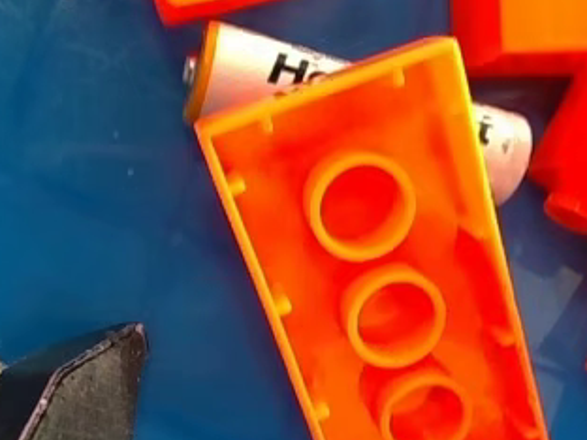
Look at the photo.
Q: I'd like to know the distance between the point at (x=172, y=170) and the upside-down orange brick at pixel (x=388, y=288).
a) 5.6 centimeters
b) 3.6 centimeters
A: b) 3.6 centimeters
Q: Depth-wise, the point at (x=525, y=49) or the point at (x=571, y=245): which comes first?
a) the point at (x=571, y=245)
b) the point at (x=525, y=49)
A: b) the point at (x=525, y=49)
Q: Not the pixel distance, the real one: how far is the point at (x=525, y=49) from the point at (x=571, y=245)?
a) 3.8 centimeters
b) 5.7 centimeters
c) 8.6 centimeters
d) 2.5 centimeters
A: a) 3.8 centimeters
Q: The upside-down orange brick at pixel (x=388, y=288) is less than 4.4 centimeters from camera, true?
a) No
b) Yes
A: a) No
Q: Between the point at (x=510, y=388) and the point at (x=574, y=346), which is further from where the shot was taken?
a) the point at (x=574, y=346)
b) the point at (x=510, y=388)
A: a) the point at (x=574, y=346)
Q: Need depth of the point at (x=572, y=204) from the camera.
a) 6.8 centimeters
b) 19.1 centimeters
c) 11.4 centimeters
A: c) 11.4 centimeters
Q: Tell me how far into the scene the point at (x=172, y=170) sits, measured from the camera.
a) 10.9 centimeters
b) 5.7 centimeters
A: a) 10.9 centimeters
